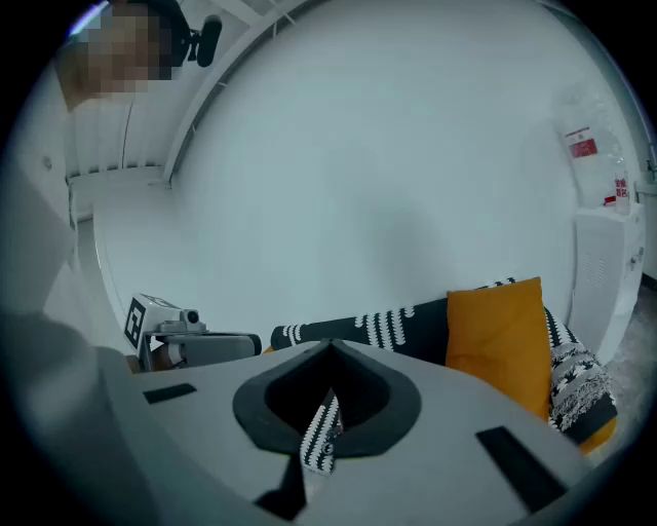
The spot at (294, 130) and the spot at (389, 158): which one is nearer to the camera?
The spot at (389, 158)
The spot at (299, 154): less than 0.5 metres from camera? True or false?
False
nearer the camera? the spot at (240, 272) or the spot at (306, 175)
The spot at (306, 175)
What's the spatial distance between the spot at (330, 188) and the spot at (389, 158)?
0.296 metres
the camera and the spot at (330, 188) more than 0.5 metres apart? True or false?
True
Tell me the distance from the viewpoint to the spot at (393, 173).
0.565 metres
